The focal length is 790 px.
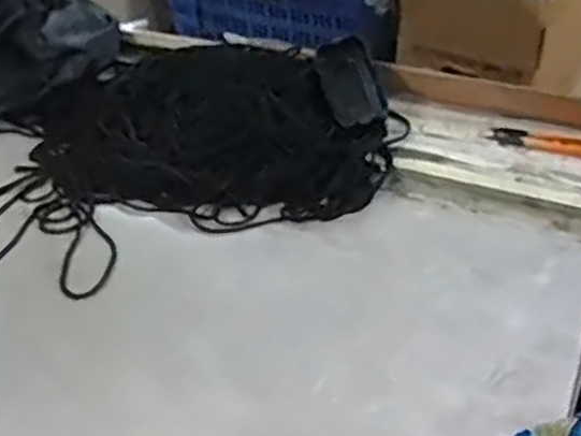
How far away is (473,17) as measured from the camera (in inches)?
62.15

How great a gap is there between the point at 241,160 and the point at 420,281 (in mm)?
205

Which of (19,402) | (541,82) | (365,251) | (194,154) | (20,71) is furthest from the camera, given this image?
(541,82)

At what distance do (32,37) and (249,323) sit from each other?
15.82 inches

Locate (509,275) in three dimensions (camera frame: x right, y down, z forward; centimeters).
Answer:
(17.8, 4.7, 63.3)

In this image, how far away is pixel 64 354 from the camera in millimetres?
608

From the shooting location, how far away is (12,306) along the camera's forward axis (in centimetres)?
64.8

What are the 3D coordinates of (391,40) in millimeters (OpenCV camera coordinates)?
(219, -386, 1700)

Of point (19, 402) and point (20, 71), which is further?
point (20, 71)

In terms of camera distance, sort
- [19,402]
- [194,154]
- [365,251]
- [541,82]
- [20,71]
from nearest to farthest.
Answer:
[19,402]
[365,251]
[194,154]
[20,71]
[541,82]

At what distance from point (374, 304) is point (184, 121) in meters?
0.26

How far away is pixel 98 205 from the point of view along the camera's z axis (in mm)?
725

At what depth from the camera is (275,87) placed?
733mm

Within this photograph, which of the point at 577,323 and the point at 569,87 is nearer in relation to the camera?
the point at 577,323

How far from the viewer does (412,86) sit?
0.77 m

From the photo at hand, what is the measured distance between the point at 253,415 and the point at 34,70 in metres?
0.47

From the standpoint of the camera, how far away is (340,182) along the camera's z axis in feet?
2.32

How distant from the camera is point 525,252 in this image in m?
0.64

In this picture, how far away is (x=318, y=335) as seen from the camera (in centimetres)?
59.2

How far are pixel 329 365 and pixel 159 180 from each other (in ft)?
0.83

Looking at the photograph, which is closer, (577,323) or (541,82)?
(577,323)

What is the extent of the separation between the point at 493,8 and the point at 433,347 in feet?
3.65

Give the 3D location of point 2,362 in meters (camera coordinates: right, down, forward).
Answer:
(-0.221, 0.111, 0.609)
